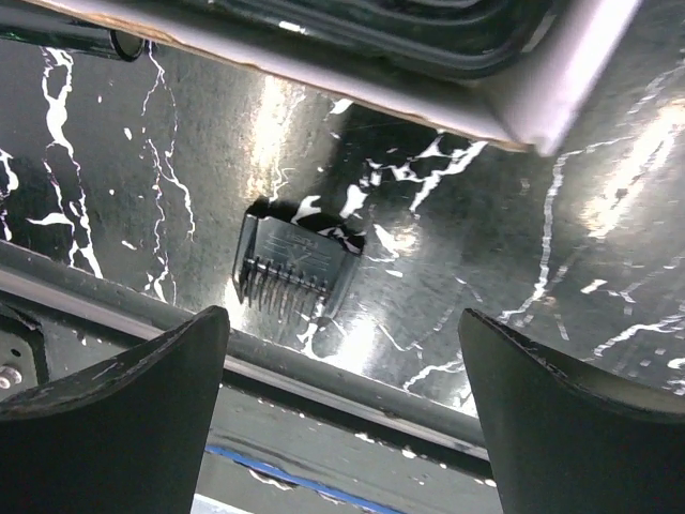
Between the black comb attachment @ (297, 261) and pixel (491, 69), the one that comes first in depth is pixel (491, 69).
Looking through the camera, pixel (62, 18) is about 0.134 meters away.
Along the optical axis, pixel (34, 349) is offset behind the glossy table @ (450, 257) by 0.070 meters.
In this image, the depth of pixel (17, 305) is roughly 0.231 meters.
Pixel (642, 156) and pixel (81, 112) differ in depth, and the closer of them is pixel (642, 156).
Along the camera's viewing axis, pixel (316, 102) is 0.146 meters out.
